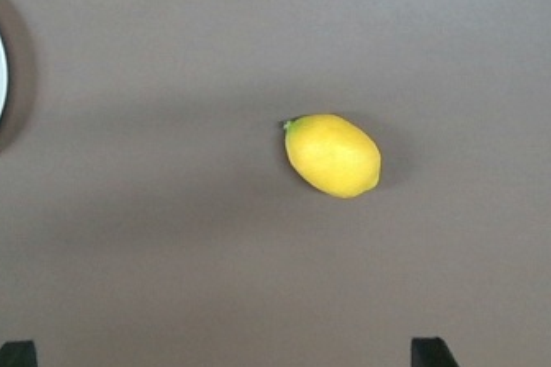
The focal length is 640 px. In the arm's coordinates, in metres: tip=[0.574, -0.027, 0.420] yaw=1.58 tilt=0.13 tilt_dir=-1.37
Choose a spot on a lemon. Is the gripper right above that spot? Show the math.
Lemon: pixel (332, 151)
Where the gripper would land: (307, 124)
Error right in the picture ≈ 0.021 m
Error up in the picture ≈ -0.020 m
Picture right, in the arm's axes = (cos(yaw), sin(yaw)) = (cos(1.58), sin(1.58)) = (-0.009, 1.000)
Picture up, in the arm's axes = (-sin(yaw), cos(yaw)) = (-1.000, -0.009)
Move = error right × picture right + error up × picture up = 0.021 × (-0.009, 1.000) + (-0.020) × (-1.000, -0.009) = (0.020, 0.021) m
Goal = tip + move = (0.574, -0.027) + (0.020, 0.021) = (0.594, -0.006) m
Length of the move = √(0.020² + 0.021²) = 0.029 m
Lined up (within 0.02 m)? 0.029 ≥ 0.02, so no
